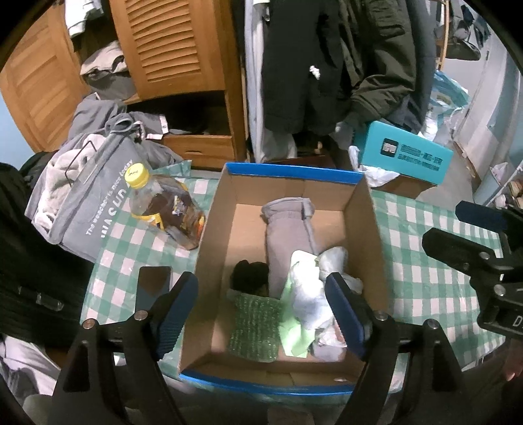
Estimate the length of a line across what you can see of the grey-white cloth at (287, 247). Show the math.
Physical size ≈ 7.6 cm
Edges: (267, 249), (316, 245)
Size in pixels = √((316 − 267)² + (249 − 245)²) = 49 px
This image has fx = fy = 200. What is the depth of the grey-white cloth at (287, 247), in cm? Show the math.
Distance from the camera = focal length × physical size ÷ size in pixels = 200 × 7.6 ÷ 49 = 31.0 cm
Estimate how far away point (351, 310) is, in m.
0.075
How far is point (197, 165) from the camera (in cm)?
88.7
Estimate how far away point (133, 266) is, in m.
0.335
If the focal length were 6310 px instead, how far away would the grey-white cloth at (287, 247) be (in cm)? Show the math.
Distance from the camera = focal length × physical size ÷ size in pixels = 6310 × 7.6 ÷ 49 = 978.7 cm
